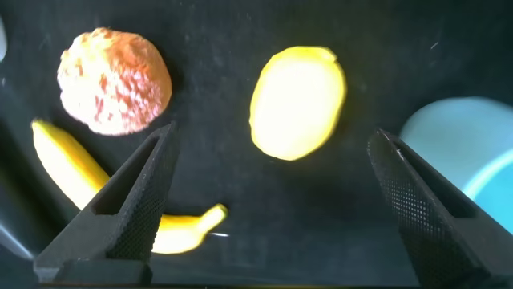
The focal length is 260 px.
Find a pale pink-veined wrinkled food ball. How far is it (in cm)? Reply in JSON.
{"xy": [113, 75], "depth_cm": 16.2}
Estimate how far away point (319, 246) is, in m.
0.27
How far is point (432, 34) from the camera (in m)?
0.18
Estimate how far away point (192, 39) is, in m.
0.20
